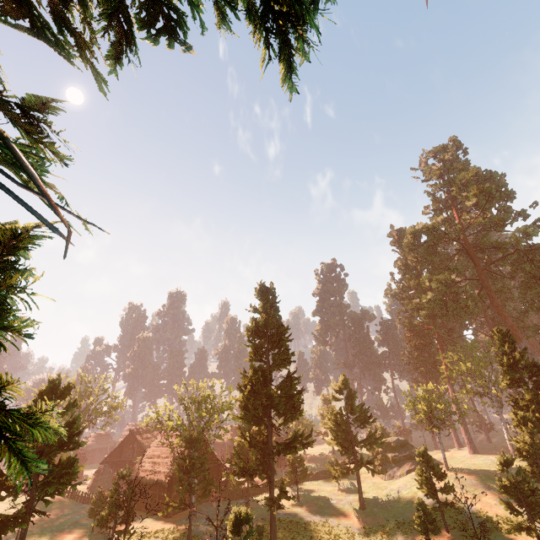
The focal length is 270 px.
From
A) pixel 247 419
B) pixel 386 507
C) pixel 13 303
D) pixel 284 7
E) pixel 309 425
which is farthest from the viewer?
pixel 309 425

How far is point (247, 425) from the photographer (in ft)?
83.7

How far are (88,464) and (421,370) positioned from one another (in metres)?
78.6

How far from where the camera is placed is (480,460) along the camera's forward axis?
3972cm

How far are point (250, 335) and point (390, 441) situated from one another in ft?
96.6

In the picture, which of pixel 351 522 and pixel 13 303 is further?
pixel 351 522

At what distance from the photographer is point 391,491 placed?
109 feet

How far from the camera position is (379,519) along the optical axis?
2812 cm

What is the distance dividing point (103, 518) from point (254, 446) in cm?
1344

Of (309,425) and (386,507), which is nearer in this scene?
(386,507)

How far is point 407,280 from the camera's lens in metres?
52.3

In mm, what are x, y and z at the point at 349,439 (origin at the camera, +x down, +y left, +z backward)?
(21577, -10170, -34438)

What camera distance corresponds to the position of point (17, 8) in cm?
375

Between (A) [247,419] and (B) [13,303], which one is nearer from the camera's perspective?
(B) [13,303]

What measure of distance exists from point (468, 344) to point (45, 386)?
57246mm

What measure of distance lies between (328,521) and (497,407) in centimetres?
3150

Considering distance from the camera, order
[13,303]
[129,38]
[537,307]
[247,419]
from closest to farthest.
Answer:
[13,303] → [129,38] → [247,419] → [537,307]

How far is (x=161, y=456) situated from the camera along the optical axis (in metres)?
35.5

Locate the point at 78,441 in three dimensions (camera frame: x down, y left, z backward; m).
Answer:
(11.76, 13.15, -18.50)

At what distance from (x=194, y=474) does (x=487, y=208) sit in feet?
182

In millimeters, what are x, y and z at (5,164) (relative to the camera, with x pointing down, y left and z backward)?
(-771, 1927, -1967)

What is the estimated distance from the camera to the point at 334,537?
25.9m

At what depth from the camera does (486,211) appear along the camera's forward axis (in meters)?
44.9
